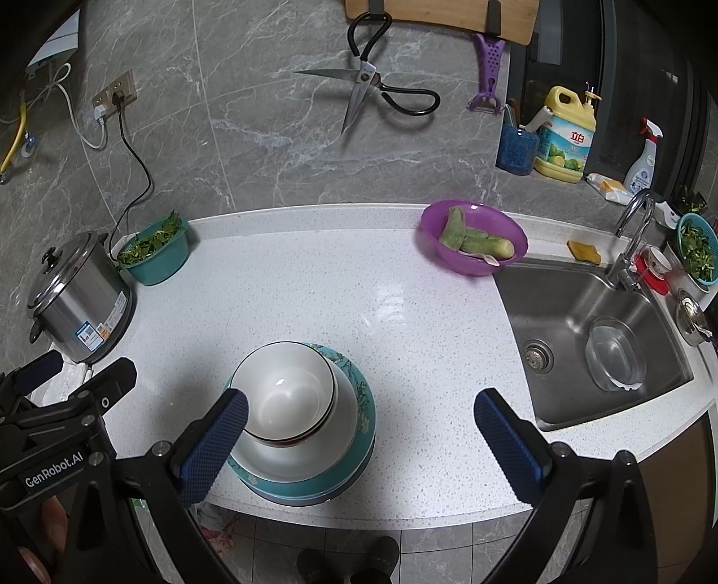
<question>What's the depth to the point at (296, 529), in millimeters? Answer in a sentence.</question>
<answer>The camera sees the point at (296, 529) at a depth of 848 millimeters.</answer>
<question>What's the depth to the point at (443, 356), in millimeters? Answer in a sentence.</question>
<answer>The camera sees the point at (443, 356) at a depth of 395 millimeters.</answer>
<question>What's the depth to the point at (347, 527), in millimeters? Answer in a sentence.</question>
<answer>The camera sees the point at (347, 527) at a depth of 247 millimeters.</answer>
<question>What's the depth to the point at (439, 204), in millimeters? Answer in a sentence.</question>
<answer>The camera sees the point at (439, 204) at a depth of 529 millimeters.</answer>
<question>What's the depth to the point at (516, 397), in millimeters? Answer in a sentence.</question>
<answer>The camera sees the point at (516, 397) at a depth of 344 millimeters.</answer>
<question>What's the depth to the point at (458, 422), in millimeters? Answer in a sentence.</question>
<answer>The camera sees the point at (458, 422) at a depth of 330 millimeters.</answer>
